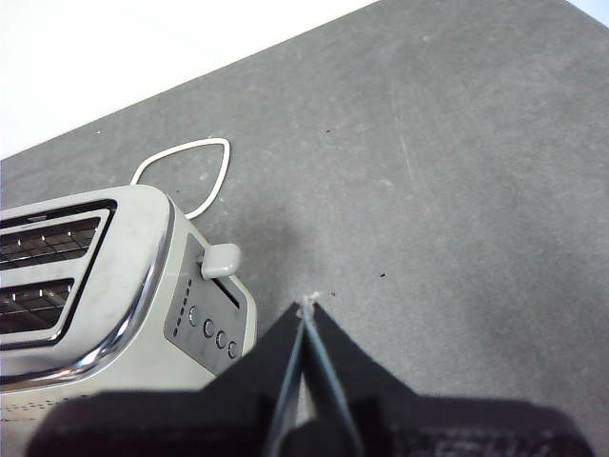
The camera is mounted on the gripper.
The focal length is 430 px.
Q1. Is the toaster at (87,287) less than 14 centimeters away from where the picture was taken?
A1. No.

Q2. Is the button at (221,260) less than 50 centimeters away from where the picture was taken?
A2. Yes.

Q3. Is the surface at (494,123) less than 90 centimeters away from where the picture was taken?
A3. Yes.

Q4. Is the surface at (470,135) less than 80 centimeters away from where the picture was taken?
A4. Yes.

